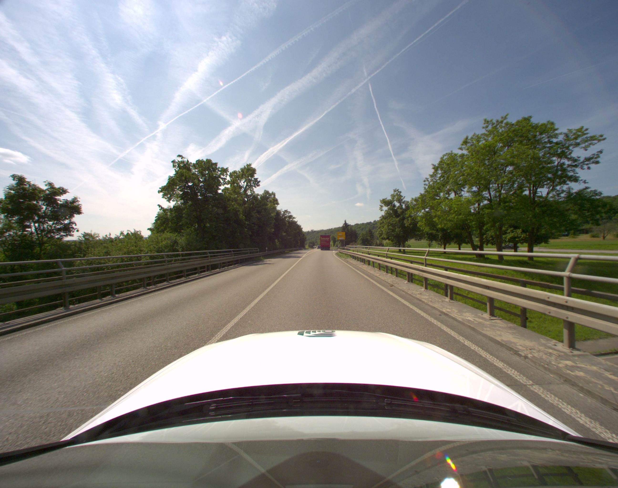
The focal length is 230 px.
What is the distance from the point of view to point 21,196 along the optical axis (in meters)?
14.1

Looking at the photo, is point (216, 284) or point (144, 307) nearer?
point (144, 307)

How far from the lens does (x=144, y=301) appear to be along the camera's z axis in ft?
22.4

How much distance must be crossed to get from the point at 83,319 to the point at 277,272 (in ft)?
26.7

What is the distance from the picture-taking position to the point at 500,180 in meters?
24.0

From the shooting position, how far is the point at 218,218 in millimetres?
22463

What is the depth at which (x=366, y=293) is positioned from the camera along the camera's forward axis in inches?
277

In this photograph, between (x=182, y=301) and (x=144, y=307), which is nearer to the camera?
(x=144, y=307)

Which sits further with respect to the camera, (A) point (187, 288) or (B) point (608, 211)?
(B) point (608, 211)

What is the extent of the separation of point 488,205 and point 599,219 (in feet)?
33.9

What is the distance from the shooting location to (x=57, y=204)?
49.2ft

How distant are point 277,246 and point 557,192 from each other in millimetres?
41417

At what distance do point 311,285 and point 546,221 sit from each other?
27439 millimetres

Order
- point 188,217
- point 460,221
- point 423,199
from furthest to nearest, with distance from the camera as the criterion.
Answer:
point 423,199 > point 460,221 > point 188,217

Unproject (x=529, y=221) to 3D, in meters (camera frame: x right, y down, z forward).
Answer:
(21.72, -2.09, 23.18)

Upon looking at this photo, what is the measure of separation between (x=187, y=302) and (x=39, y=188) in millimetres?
18187

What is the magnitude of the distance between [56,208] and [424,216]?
37.1 meters

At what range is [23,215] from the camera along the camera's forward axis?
540 inches

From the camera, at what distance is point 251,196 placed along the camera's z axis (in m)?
33.3

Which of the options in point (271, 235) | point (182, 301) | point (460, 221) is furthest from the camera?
point (271, 235)

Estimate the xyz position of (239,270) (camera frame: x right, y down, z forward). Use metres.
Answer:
(-4.68, 1.76, 14.78)

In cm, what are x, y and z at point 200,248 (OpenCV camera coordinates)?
(-956, 46, 1958)

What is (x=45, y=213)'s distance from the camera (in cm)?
1562
